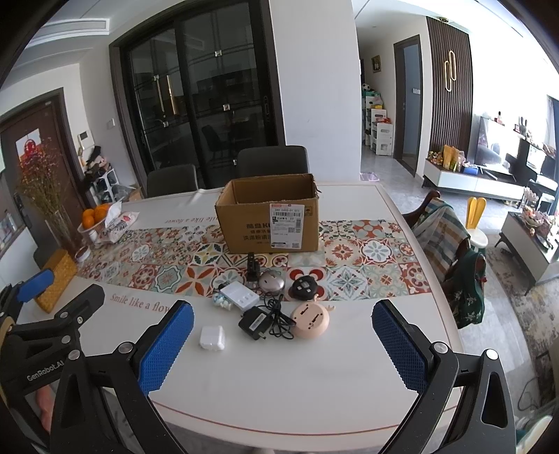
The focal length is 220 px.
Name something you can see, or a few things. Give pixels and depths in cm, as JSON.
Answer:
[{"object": "round pink gadget", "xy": [311, 320], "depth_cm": 35.3}, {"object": "dark upright gadget", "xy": [252, 267], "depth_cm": 46.8}, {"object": "patterned tile runner", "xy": [349, 251], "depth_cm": 52.5}, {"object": "black power adapter", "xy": [253, 323], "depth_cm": 36.4}, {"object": "white rectangular power strip", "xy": [241, 296], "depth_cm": 42.8}, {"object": "small white-and-blue figurine", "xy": [222, 302], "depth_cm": 41.9}]

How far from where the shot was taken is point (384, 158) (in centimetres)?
322.7

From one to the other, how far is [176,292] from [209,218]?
330 mm

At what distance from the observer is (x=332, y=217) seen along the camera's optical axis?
65.0 cm

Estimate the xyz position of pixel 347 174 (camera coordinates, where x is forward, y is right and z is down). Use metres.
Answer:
(1.658, 0.532, -0.548)

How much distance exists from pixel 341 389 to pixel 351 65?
1748mm

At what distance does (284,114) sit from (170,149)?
3.871ft

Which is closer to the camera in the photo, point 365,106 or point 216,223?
point 216,223

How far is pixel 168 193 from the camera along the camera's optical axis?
3.316 feet

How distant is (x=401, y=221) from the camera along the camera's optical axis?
0.59 metres

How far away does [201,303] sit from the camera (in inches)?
17.42

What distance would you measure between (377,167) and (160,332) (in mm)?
3376

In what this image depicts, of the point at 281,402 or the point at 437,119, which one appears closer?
the point at 281,402

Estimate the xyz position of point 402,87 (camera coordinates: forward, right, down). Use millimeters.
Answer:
(2417, 1936, -2470)

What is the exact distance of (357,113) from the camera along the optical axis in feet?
4.38

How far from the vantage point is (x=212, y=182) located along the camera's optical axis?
1918 millimetres

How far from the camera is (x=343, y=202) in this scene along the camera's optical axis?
2.354ft

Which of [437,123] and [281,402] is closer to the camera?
[281,402]
